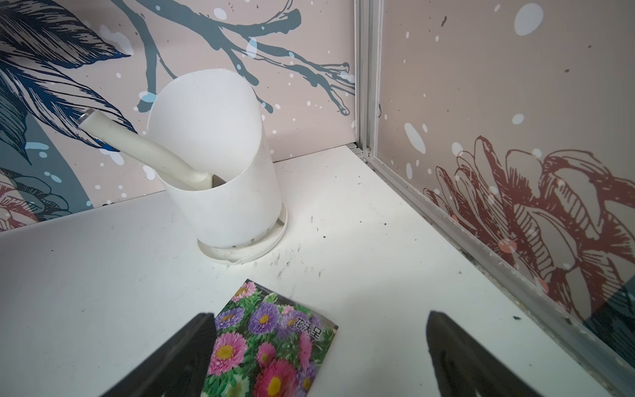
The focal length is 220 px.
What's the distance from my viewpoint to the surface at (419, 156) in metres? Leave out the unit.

0.399

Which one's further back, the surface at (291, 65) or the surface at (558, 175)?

surface at (291, 65)

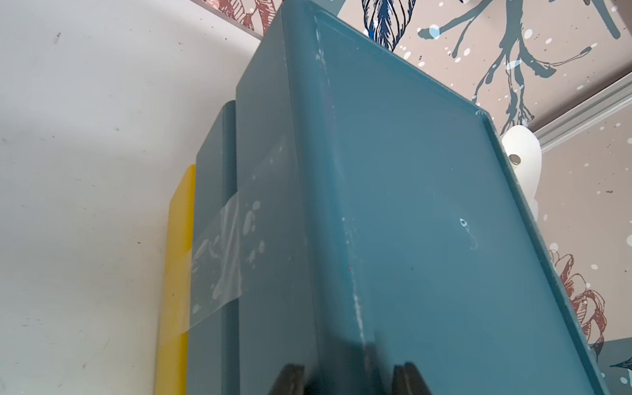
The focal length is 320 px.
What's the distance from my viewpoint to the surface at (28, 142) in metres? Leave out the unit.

0.281

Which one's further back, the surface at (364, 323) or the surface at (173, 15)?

surface at (173, 15)

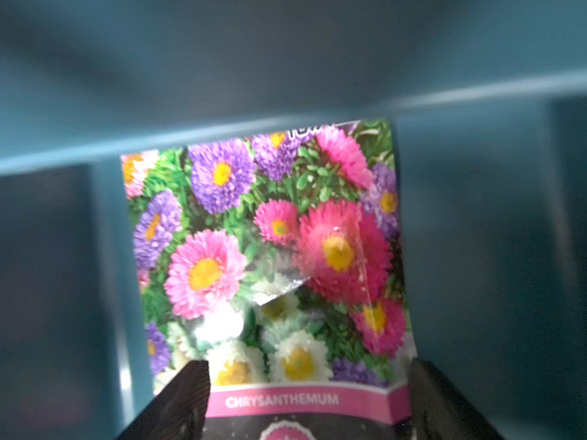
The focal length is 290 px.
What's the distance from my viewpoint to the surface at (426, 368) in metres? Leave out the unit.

0.084

